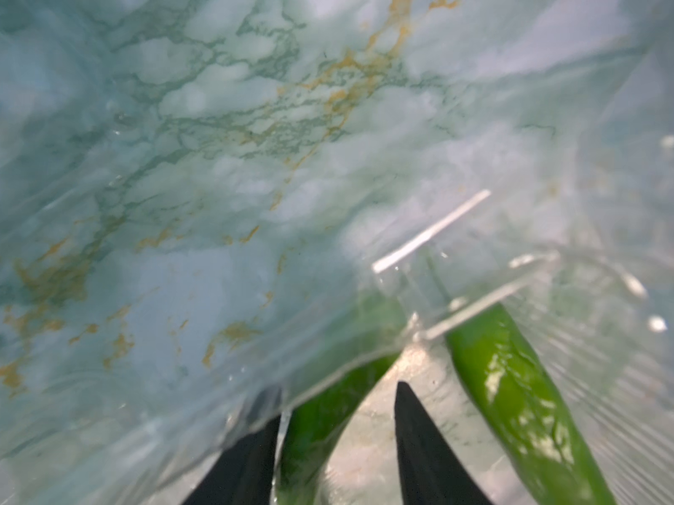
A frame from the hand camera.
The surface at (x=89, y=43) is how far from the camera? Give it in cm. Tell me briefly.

In this image, the depth of the surface at (x=89, y=43) is roughly 7.9 cm.

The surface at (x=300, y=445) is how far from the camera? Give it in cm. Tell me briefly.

In this image, the depth of the surface at (x=300, y=445) is roughly 8.6 cm.

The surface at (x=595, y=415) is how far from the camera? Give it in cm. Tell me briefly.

In this image, the depth of the surface at (x=595, y=415) is roughly 12.2 cm.

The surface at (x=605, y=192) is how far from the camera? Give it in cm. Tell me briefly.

In this image, the depth of the surface at (x=605, y=192) is roughly 10.7 cm.

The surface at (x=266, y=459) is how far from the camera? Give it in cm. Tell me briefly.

In this image, the depth of the surface at (x=266, y=459) is roughly 8.4 cm.

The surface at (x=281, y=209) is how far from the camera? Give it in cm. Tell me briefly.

In this image, the depth of the surface at (x=281, y=209) is roughly 9.4 cm.

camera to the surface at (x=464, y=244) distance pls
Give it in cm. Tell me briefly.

The surface at (x=464, y=244) sits 10.4 cm from the camera.

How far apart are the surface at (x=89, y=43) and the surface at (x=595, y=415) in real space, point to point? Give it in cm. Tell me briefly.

From the surface at (x=89, y=43) to the surface at (x=595, y=415) it is 22.1 cm.

